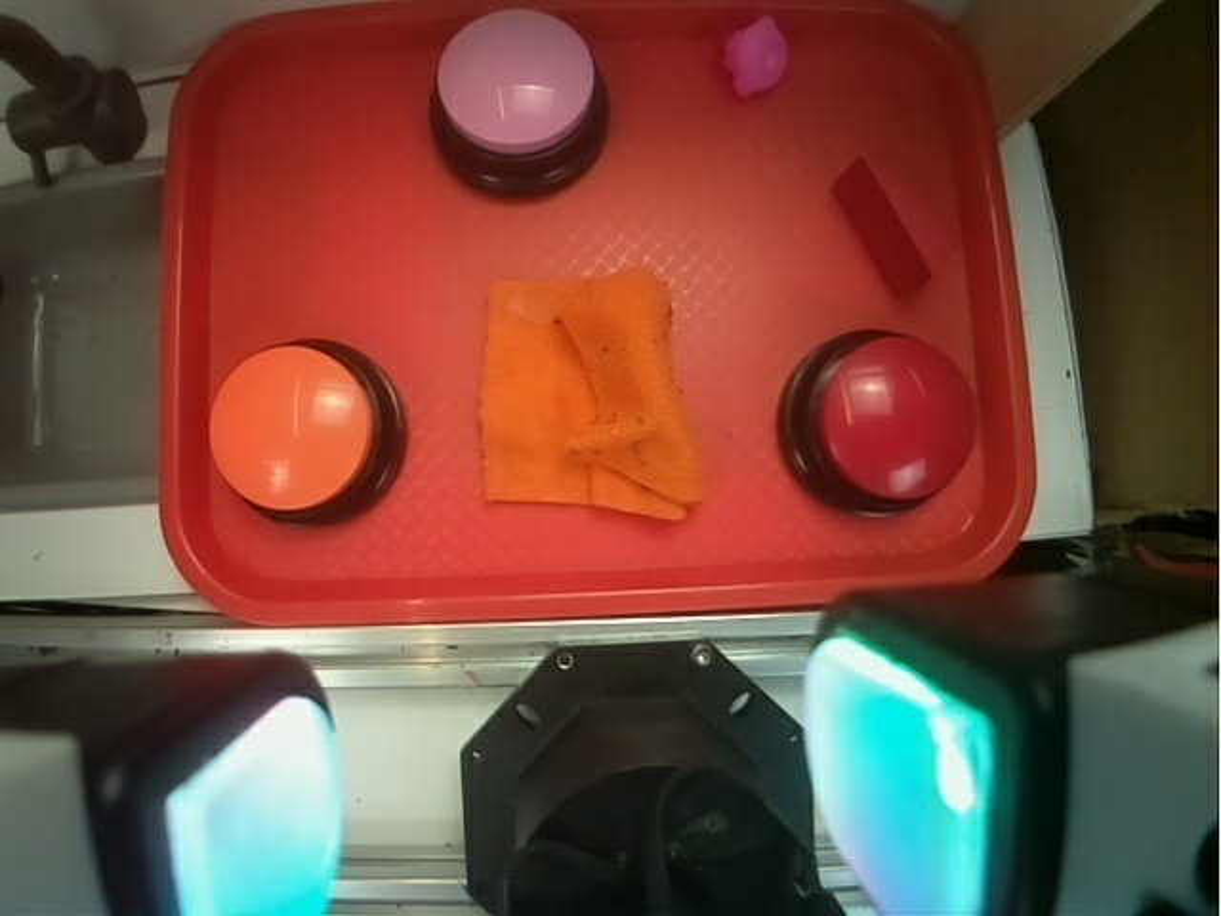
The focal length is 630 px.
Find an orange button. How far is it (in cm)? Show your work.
Position in the image: (290, 411)
Endpoints: (237, 492), (342, 366)
Size in pixels = sqrt((342 - 237)^2 + (492 - 366)^2) = 164 px
Physical size ≈ 6.9 cm
Distance from the camera = focal length * physical size / size in pixels = 630 * 6.9 / 164 = 26.5 cm
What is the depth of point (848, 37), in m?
0.311
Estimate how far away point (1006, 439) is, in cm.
29.2
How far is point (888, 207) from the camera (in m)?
0.279
